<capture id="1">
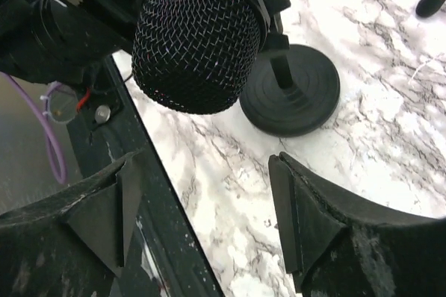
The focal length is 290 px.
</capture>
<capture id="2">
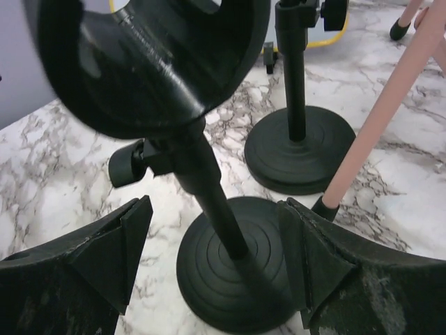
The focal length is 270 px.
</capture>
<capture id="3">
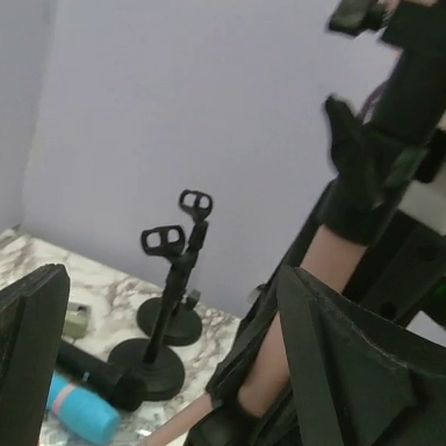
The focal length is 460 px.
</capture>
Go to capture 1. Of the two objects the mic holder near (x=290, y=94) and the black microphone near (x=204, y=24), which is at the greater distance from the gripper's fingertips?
The mic holder
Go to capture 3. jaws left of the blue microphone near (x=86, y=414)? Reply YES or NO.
NO
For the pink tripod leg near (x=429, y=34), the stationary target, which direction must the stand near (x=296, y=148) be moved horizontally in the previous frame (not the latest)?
Right
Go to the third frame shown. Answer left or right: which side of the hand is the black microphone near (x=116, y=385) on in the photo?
Left
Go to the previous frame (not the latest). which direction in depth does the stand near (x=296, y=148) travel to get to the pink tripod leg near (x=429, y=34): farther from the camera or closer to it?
Closer
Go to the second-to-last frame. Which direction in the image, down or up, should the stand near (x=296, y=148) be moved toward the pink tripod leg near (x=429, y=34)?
Up
